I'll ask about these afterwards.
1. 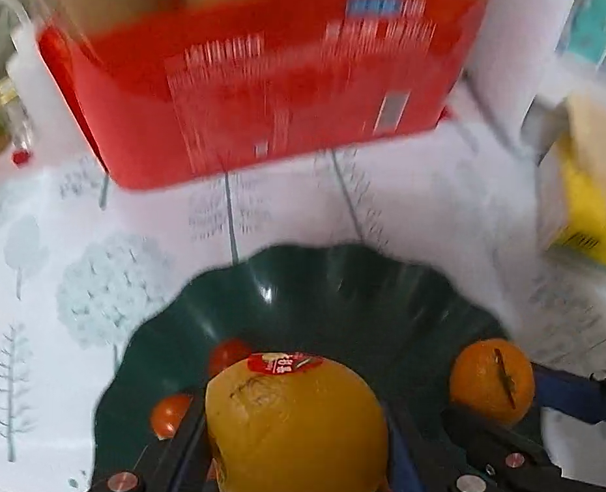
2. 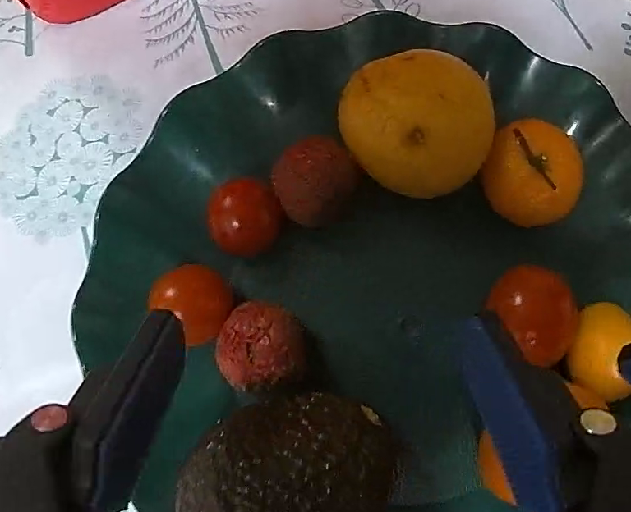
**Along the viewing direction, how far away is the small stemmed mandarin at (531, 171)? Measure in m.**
The small stemmed mandarin at (531, 171) sits about 0.160 m away.

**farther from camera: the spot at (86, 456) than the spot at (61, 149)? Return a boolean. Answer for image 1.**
False

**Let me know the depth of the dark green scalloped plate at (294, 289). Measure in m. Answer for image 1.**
The depth is 0.224 m.

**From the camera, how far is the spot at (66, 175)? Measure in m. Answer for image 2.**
I'd say 0.211 m.

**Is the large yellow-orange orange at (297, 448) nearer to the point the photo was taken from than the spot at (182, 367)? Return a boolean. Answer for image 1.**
True

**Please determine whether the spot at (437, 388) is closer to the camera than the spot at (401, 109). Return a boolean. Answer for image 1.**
True

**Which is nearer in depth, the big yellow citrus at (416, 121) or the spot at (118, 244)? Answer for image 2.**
Going with the big yellow citrus at (416, 121).

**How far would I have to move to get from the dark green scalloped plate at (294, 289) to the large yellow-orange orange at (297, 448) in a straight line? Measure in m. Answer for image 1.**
Roughly 0.143 m.

